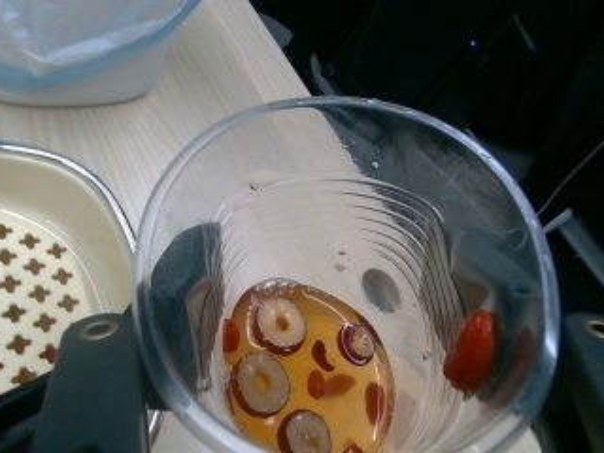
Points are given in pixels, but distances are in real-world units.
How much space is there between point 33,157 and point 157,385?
141 mm

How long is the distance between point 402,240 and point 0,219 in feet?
0.535

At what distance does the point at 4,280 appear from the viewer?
15.5 cm

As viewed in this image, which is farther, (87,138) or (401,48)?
(401,48)

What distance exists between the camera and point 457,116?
1.971 m

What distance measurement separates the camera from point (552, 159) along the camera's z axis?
190.3 centimetres

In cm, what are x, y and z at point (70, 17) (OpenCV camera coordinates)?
(-15.0, -13.6, 25.9)

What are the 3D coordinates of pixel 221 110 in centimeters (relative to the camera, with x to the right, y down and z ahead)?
(-8.9, -12.9, 45.1)

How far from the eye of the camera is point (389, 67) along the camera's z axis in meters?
1.696

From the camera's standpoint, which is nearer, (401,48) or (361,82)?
(401,48)

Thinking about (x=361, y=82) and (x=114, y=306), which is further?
(x=361, y=82)

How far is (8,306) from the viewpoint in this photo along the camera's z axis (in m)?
0.150

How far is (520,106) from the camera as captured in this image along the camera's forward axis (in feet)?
6.013

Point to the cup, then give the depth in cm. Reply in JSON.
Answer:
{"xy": [350, 274], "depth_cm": 15.9}

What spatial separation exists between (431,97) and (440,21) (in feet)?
0.906

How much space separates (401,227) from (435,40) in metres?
1.653

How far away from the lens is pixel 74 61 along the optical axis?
0.281m

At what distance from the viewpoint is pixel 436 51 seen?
62.00 inches
